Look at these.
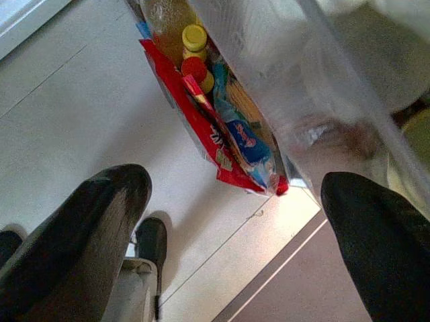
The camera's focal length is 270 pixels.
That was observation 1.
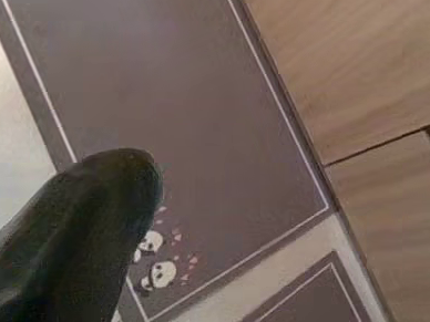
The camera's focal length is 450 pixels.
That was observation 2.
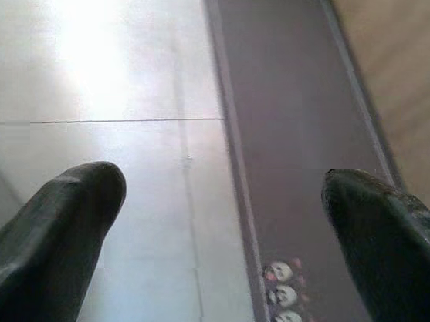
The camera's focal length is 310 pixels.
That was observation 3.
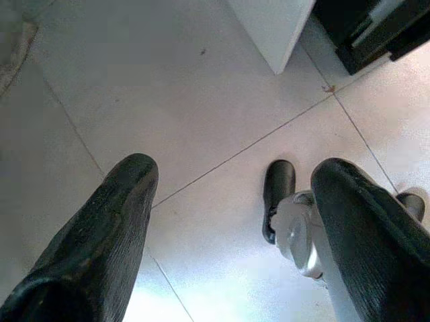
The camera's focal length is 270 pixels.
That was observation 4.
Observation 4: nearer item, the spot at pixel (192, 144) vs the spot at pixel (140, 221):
The spot at pixel (140, 221).
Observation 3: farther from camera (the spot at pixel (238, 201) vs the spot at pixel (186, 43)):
The spot at pixel (186, 43).
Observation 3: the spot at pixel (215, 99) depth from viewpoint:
88 cm.
